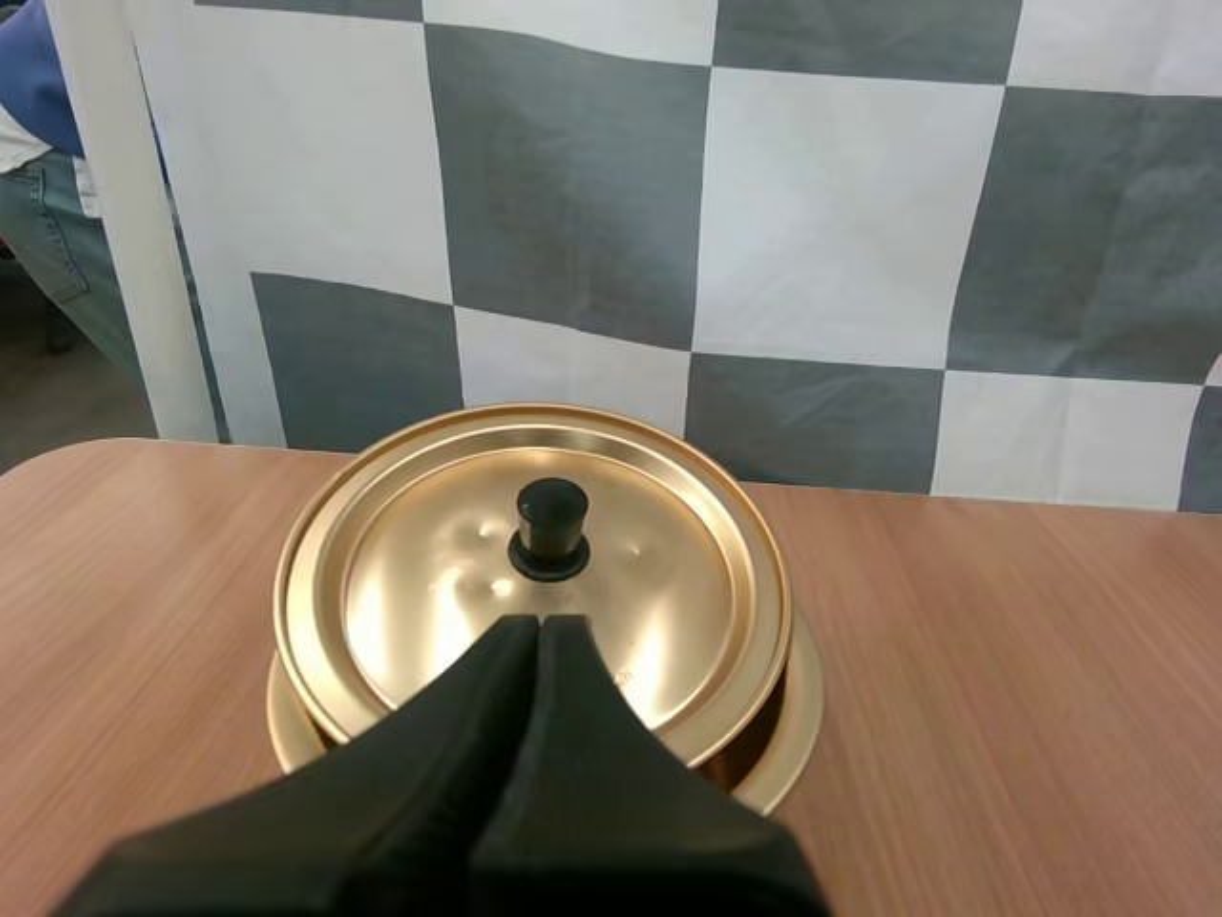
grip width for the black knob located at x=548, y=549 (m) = 0.020
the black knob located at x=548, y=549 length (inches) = 1.3
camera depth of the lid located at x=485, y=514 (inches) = 10.6
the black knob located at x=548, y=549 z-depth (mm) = 237
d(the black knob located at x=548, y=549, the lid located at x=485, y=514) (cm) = 4.1
